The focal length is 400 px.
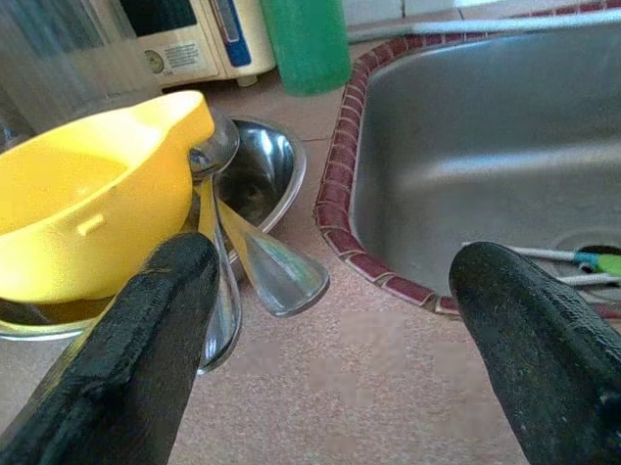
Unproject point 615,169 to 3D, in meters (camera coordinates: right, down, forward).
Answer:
(0.302, -0.062, 0.384)

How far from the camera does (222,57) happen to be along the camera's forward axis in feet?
1.016

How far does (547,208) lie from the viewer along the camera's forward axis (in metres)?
0.374

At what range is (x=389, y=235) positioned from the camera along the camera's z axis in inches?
13.74

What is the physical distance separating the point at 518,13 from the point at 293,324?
368mm

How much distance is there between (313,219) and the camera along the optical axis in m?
0.189

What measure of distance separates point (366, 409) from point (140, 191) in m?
0.110

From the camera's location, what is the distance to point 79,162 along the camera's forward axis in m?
0.195

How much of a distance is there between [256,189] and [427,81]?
0.803ft

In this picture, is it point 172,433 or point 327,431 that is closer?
point 172,433

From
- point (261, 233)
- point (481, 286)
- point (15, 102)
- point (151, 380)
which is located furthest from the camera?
point (15, 102)

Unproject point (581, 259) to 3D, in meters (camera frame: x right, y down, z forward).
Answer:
(0.226, 0.023, 0.325)

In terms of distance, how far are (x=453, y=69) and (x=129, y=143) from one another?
11.83 inches

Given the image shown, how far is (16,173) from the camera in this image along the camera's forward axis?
7.44 inches

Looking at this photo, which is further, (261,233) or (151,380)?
(261,233)

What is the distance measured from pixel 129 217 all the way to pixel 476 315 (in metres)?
0.121

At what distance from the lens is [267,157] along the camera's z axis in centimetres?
20.5

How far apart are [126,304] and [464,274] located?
0.074 m

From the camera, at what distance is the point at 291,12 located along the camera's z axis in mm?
273

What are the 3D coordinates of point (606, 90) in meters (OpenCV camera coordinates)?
(0.269, -0.129, 0.353)

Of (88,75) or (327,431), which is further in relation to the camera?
(88,75)

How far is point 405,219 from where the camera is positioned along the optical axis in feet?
1.243

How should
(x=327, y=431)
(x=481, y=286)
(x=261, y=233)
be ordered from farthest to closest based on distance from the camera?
1. (x=261, y=233)
2. (x=327, y=431)
3. (x=481, y=286)
